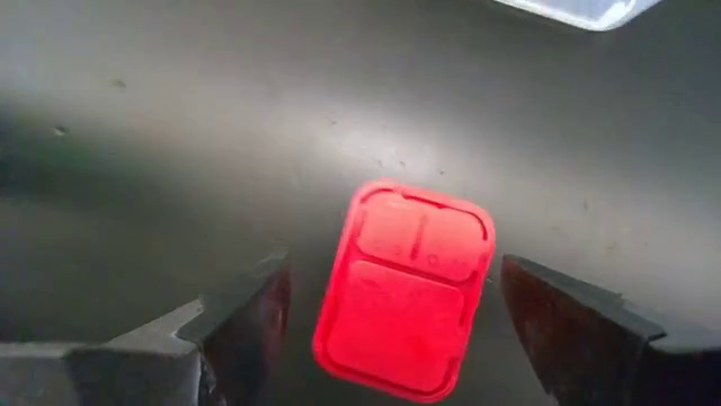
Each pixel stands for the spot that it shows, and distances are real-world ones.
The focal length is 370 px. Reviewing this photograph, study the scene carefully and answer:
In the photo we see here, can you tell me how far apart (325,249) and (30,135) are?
0.188 metres

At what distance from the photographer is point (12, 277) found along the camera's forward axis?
20.8 centimetres

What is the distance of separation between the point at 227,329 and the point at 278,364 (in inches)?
5.62

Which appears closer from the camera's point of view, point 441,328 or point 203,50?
point 441,328

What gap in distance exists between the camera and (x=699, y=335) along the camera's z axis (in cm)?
6.0

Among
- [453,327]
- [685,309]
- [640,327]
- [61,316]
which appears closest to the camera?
[640,327]

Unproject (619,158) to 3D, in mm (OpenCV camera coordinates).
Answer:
(132, -25, 188)

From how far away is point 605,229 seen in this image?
0.612 feet

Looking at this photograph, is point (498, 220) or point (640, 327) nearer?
point (640, 327)

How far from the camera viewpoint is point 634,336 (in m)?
0.060

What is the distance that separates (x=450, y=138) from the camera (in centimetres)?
19.5

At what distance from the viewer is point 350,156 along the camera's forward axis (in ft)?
0.649

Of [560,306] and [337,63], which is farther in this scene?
[337,63]

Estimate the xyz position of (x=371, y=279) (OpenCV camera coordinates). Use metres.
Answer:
(0.002, 0.022, 0.111)

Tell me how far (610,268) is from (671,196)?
0.161ft

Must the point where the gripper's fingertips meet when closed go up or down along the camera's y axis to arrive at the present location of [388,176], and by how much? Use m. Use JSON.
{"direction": "up", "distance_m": 0.034}

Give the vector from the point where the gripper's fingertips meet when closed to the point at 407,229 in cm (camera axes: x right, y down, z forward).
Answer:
(0.2, -1.1, 0.3)

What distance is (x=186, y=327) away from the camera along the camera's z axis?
2.44 inches

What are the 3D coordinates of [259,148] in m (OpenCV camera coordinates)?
(-0.058, -0.032, 0.202)

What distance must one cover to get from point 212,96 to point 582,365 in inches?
8.22

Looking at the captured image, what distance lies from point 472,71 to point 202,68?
152mm

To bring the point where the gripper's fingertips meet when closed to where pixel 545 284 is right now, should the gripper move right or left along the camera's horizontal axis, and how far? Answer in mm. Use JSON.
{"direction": "right", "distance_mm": 31}

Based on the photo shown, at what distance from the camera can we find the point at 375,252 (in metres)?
0.112

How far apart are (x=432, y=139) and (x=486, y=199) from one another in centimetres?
4.2

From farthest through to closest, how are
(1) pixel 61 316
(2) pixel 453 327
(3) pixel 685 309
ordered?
(1) pixel 61 316 > (3) pixel 685 309 > (2) pixel 453 327

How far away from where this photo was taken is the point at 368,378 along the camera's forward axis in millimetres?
111

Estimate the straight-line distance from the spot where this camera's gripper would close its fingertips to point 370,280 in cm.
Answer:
1.0
